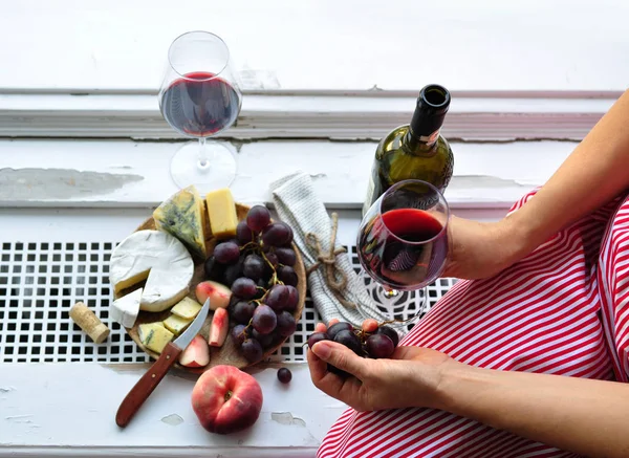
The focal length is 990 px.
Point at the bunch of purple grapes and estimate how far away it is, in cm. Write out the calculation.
Position in the image: (257, 281)
Opposite edges: (255, 205), (261, 356)
Size in pixels = sqrt((261 - 255)^2 + (356 - 205)^2) = 151 px
True size: about 17.8 cm
Depth = focal length * true size / size in pixels = 990 * 17.8 / 151 = 116.7 cm
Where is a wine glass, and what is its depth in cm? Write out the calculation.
Position in the image: (201, 107)
Opposite edges: (197, 31), (205, 191)
Size in pixels = sqrt((205 - 197)^2 + (191 - 31)^2) = 160 px
True size: about 18.7 cm
Depth = focal length * true size / size in pixels = 990 * 18.7 / 160 = 115.7 cm
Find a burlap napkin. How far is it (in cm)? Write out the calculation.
Position in the image: (318, 249)
Opposite edges: (284, 177), (358, 325)
Size in pixels = sqrt((358 - 284)^2 + (325 - 177)^2) = 165 px
True size: about 20.4 cm
Depth = focal length * true size / size in pixels = 990 * 20.4 / 165 = 122.4 cm
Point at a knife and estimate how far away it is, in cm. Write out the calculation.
Position in the image: (158, 369)
Opposite edges: (116, 423), (209, 299)
Size in pixels = sqrt((209 - 116)^2 + (423 - 299)^2) = 155 px
True size: about 17.7 cm
Depth = focal length * true size / size in pixels = 990 * 17.7 / 155 = 113.1 cm
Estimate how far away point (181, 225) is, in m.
1.18
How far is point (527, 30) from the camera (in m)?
1.33
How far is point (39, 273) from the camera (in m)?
1.21
